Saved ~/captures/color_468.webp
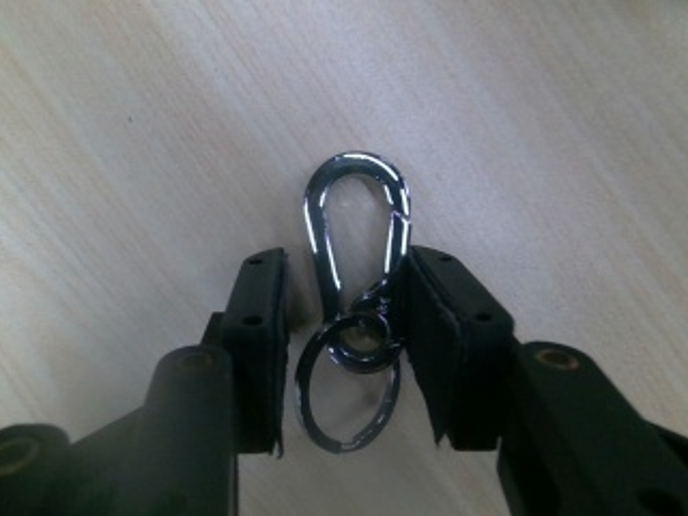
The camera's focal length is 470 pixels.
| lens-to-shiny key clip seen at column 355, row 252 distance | 104 mm |
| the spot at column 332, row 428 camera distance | 117 mm |
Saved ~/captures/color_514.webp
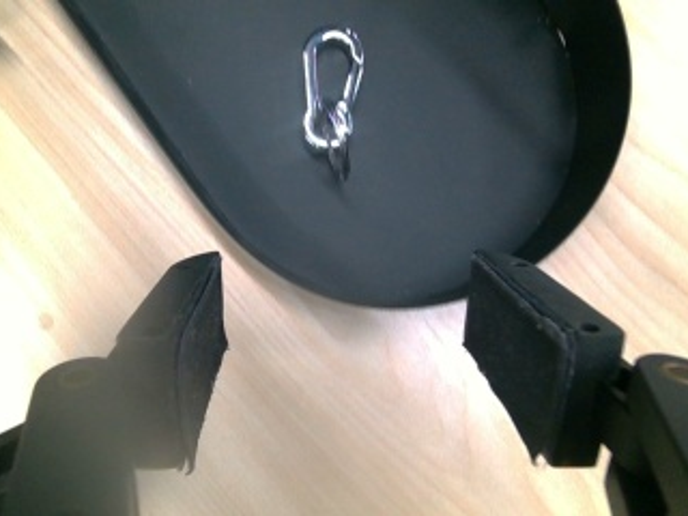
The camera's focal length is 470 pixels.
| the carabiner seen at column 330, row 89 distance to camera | 183 mm |
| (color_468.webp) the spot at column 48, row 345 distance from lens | 107 mm |
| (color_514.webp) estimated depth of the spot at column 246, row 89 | 180 mm |
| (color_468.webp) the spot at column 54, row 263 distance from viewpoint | 105 mm |
